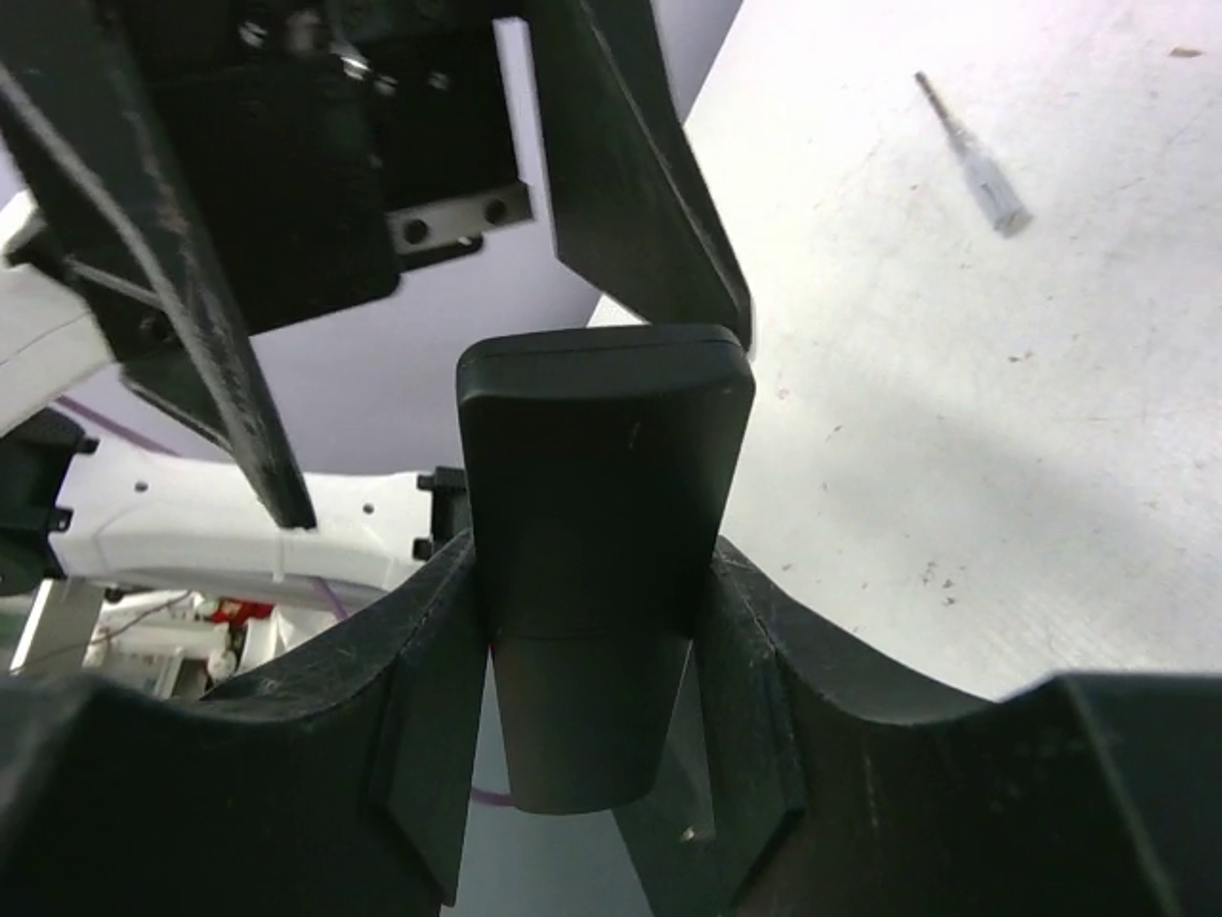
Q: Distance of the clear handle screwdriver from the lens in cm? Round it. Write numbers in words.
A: thirty-five centimetres
